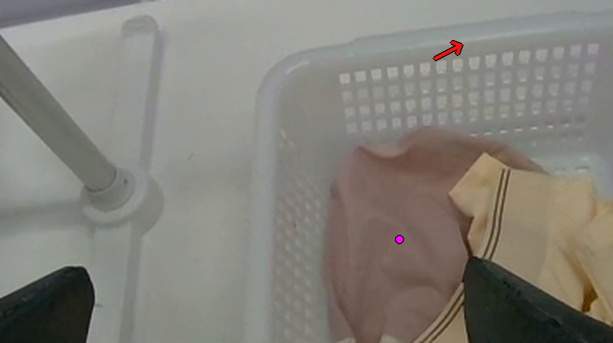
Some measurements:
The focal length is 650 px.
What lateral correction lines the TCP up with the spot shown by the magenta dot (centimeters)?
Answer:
7.0 cm right
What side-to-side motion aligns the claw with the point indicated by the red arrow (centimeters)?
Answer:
10.6 cm right
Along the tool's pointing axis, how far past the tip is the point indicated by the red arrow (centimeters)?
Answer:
24.4 cm
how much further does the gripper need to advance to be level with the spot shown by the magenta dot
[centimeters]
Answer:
15.7 cm
